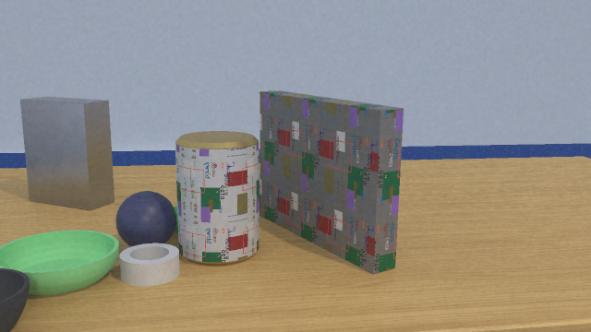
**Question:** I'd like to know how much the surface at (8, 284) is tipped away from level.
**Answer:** ~75 degrees

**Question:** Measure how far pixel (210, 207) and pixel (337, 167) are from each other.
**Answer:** ~119 mm

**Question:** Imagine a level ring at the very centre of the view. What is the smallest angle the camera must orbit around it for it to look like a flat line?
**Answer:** ~12 degrees

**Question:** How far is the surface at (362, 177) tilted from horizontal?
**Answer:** ~90 degrees

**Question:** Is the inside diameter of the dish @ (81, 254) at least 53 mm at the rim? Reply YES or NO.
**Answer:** YES

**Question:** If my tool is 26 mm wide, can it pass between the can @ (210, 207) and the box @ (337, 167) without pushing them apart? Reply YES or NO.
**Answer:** YES

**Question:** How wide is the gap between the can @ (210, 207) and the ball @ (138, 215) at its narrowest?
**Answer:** ~5 mm

